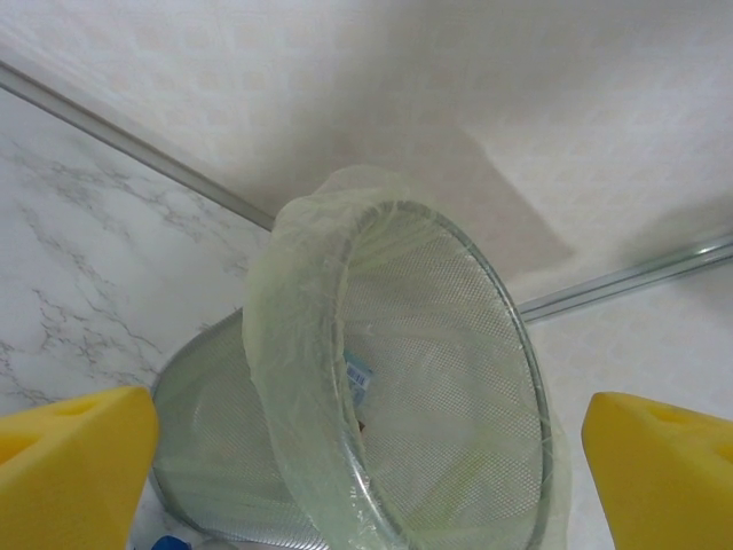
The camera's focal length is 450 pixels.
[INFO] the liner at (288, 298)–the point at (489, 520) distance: 245 millimeters
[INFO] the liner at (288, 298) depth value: 244 millimeters
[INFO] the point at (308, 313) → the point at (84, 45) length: 393 millimeters
